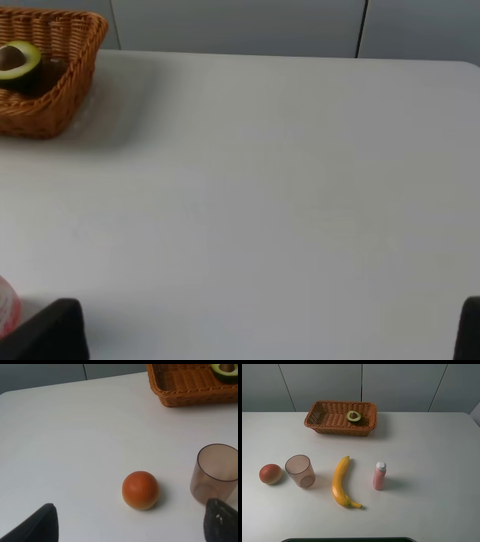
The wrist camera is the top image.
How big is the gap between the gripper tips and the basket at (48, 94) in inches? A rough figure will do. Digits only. 17
